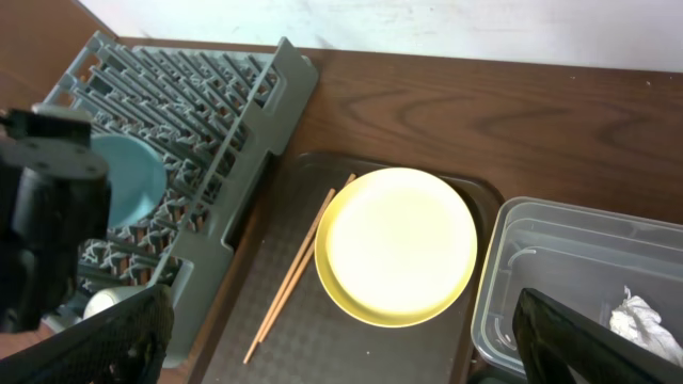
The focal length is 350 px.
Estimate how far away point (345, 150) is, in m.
0.493
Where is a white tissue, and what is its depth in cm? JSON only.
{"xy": [634, 321], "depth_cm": 29.3}
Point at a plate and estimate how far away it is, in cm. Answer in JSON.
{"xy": [397, 233], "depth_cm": 41.3}
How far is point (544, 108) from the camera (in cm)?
42.0
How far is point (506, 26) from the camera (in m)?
0.420
